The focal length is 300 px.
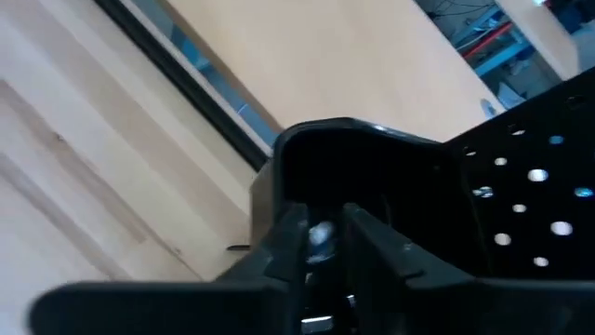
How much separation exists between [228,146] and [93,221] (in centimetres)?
17.0

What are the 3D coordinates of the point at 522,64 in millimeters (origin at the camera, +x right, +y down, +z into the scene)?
(1788, -794, 2360)

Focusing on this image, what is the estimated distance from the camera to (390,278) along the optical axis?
0.218ft

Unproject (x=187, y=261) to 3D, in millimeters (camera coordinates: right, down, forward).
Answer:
(-115, 102, 319)

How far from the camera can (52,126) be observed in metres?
0.306

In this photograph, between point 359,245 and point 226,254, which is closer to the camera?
point 359,245

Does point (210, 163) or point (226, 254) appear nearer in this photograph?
point (226, 254)

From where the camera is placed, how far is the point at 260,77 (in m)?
0.476

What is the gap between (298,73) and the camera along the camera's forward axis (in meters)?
0.524

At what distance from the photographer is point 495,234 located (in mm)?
152

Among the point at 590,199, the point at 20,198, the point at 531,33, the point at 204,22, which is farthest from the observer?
the point at 531,33

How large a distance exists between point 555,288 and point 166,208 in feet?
1.123

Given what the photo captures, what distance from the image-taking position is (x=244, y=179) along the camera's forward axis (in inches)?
15.32

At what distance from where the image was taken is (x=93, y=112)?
331mm

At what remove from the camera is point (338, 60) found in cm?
59.5

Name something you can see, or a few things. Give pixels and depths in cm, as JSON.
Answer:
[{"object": "black tray", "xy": [372, 177], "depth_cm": 16.3}]

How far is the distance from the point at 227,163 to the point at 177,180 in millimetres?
66

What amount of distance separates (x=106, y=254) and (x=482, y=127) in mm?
327
